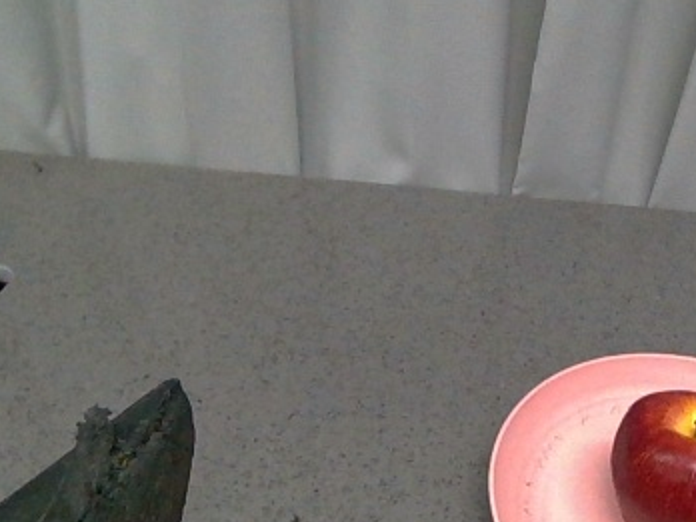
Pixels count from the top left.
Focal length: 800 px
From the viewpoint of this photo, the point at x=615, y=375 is forty-nine centimetres away.
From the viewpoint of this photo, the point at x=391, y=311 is fifty-nine centimetres away.
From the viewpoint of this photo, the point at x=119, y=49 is seventy-four centimetres away.
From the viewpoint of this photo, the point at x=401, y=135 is seventy-three centimetres away.
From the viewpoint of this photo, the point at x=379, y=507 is forty-four centimetres away.
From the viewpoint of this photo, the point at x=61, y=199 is seventy-four centimetres away.
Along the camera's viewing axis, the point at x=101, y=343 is fifty-seven centimetres out.
